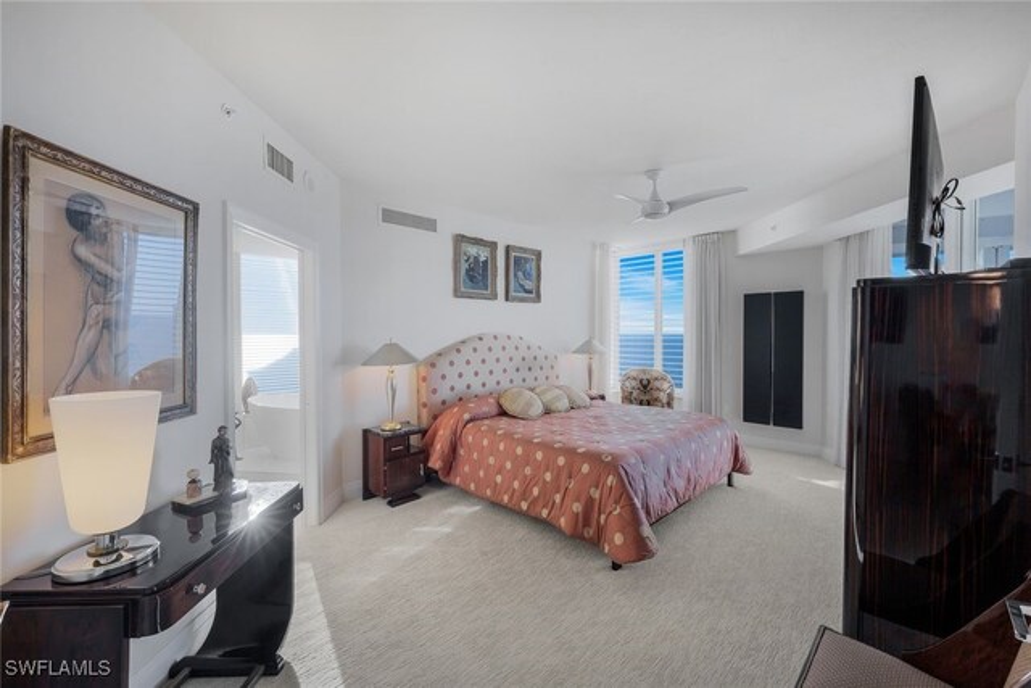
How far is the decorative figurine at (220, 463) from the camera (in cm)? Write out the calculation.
Edges: (218, 426), (223, 491)
True size ≈ 27.9 cm
Apparent size = √((223 − 218)² + (491 − 426)²) = 65 px
Focal length ≈ 410 px
Distance from the camera = focal length × true size ÷ apparent size = 410 × 27.9 ÷ 65 = 176.0 cm
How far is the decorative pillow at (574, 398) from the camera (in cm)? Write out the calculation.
Edges: (558, 385), (590, 406)
True size ≈ 41.9 cm
Apparent size = √((590 − 558)² + (406 − 385)²) = 38 px
Distance from the camera = focal length × true size ÷ apparent size = 410 × 41.9 ÷ 38 = 452.1 cm
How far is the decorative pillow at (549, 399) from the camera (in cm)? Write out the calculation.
Edges: (533, 390), (570, 409)
True size ≈ 43.7 cm
Apparent size = √((570 − 533)² + (409 − 390)²) = 42 px
Distance from the camera = focal length × true size ÷ apparent size = 410 × 43.7 ÷ 42 = 426.6 cm
